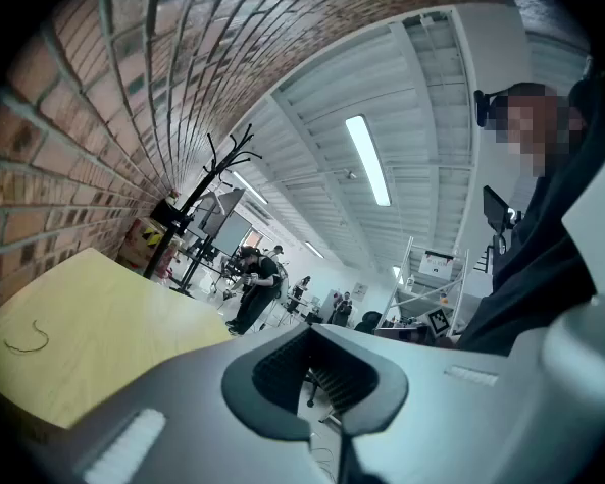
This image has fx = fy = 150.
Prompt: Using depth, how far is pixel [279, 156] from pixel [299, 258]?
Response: ~276.9 cm

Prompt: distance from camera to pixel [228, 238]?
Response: ~313.3 cm

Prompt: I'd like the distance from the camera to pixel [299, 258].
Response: ~449.1 cm

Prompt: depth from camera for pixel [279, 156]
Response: ~293.7 cm

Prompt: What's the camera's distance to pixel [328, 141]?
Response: ~202.7 cm

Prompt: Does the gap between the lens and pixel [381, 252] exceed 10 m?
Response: No

